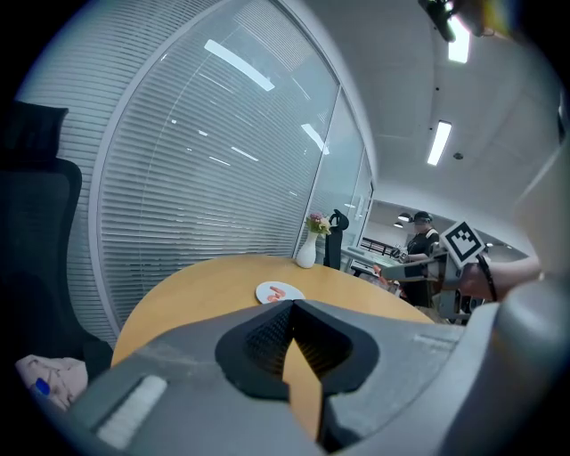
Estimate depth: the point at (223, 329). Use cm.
I'd say 5.9 centimetres.
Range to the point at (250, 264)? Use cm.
It's about 56.4 centimetres away.
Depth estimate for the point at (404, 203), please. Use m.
It's roughly 2.764 metres from the lens.
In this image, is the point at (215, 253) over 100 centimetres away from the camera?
No.
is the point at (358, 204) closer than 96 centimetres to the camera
No.
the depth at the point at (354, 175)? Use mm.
1615 millimetres.
